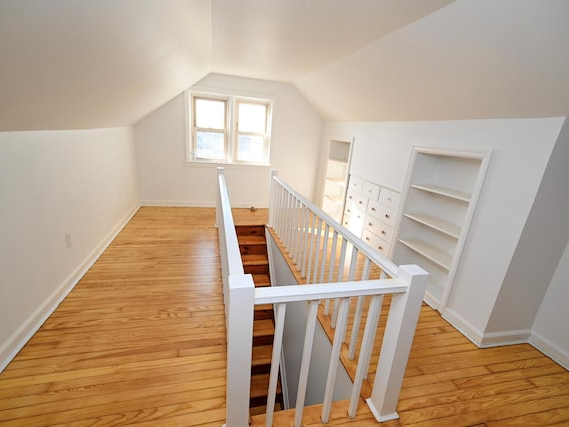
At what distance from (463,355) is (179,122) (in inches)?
181

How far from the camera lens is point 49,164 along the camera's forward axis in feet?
6.56

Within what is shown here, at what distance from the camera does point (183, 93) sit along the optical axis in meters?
4.17

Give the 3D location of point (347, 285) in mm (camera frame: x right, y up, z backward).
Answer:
(253, -289, -1065)

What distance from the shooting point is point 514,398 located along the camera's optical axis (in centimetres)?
160

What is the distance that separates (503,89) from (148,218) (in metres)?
4.33

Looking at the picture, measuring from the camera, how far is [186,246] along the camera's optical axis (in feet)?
10.7

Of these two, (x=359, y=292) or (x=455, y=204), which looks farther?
(x=455, y=204)

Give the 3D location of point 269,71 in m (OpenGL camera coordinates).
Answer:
(-0.21, 2.00, -3.70)

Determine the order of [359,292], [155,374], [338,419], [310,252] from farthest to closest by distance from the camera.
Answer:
[310,252]
[155,374]
[338,419]
[359,292]

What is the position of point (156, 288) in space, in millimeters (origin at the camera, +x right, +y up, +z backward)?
(-1161, -678, -2371)

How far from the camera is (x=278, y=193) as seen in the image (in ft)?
10.6

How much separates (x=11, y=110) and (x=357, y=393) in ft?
7.41

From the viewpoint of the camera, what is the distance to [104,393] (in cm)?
143

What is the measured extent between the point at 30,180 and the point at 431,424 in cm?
286

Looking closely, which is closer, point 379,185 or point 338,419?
point 338,419

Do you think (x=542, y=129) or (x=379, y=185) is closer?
(x=542, y=129)

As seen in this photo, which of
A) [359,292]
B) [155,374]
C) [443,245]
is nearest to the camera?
[359,292]

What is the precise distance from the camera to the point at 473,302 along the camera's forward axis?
2.08 meters

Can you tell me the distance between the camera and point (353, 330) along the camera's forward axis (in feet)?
5.23

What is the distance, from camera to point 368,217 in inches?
135

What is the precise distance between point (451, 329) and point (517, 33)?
80.5 inches

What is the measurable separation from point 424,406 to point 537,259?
134 centimetres
